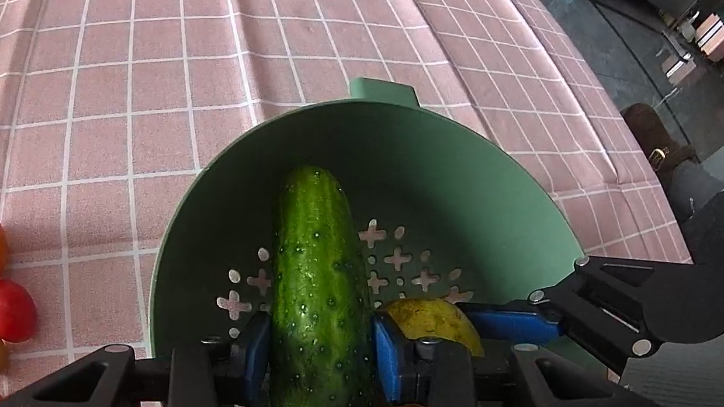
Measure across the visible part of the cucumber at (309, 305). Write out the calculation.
True size ≈ 3.3 cm
Endpoints: (272, 305), (369, 305)
Size in the image = 369 − 272 = 97 px
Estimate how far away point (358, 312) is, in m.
0.141
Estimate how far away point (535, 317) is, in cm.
15.9
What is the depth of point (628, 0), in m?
2.162
